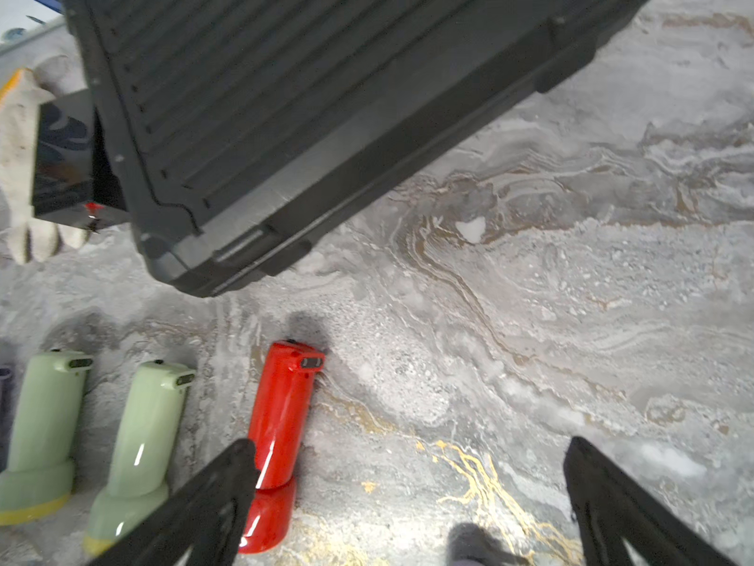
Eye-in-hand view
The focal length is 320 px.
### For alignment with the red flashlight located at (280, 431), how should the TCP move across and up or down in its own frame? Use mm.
Left by 90 millimeters, down by 94 millimeters.

